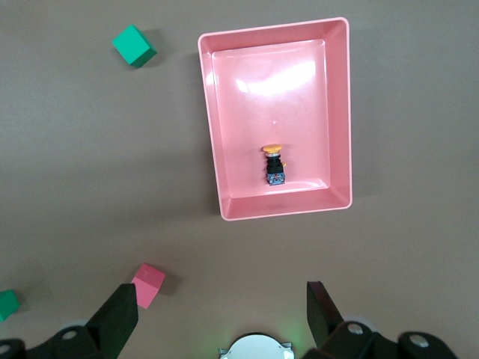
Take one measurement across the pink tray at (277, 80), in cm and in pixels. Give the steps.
Real size ~ 32.3 cm
Edges: (272, 26), (294, 212)
Apparent size = sqrt((294 - 272)**2 + (212 - 26)**2) = 187 px
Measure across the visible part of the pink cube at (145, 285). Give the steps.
Real size ~ 5.8 cm
Edges: (133, 279), (157, 292)
Apparent size = sqrt((157 - 133)**2 + (292 - 279)**2) = 27 px
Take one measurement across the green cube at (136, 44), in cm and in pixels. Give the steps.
Real size ~ 5.2 cm
Edges: (123, 56), (145, 37)
Apparent size = sqrt((145 - 123)**2 + (56 - 37)**2) = 29 px
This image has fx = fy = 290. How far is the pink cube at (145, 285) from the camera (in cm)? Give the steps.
Distance from the camera = focal length * real size / apparent size = 290 * 5.8 / 27 = 62.3 cm
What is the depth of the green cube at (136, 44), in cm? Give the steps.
Distance from the camera = focal length * real size / apparent size = 290 * 5.2 / 29 = 52.0 cm
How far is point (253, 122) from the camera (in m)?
0.588
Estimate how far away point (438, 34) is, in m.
0.543
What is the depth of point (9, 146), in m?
0.599
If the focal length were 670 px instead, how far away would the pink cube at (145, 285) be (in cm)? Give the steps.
Distance from the camera = focal length * real size / apparent size = 670 * 5.8 / 27 = 143.9 cm
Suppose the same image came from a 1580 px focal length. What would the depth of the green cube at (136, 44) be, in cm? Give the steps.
Distance from the camera = focal length * real size / apparent size = 1580 * 5.2 / 29 = 283.3 cm
